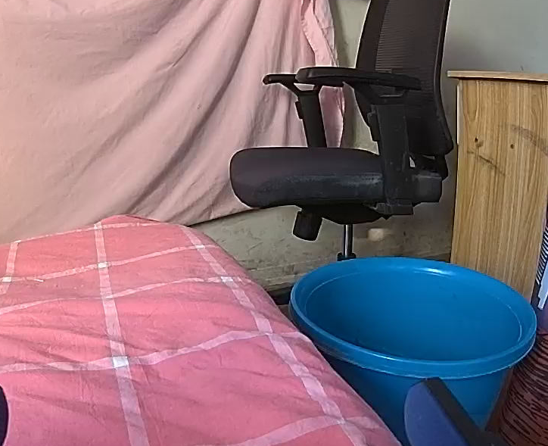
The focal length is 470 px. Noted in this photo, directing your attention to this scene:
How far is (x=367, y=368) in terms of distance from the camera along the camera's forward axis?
1.177 ft

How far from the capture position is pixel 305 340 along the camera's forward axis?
1.047 ft

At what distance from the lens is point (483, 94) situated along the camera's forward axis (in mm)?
810

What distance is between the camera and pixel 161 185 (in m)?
1.351

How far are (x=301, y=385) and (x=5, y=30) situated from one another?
130.4 cm

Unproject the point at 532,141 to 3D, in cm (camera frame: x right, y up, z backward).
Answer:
(46.0, 14.7, -72.1)

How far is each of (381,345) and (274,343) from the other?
310 mm

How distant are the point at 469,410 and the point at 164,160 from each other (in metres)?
1.129

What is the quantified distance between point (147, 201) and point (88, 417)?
1.169m

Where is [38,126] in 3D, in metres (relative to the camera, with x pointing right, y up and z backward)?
(-0.662, 0.286, -1.186)

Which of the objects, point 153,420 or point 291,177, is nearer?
point 153,420

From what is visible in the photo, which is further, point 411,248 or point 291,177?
point 411,248

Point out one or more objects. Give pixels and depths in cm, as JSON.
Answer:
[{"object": "blue plastic bucket", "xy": [414, 332], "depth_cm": 56.7}, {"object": "black office chair", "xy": [393, 141], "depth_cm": 81.7}]

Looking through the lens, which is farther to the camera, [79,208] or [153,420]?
[79,208]

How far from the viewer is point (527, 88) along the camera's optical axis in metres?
0.708

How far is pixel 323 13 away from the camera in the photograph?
1.357m

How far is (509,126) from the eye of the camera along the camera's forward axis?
0.764m

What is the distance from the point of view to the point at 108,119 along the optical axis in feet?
4.129
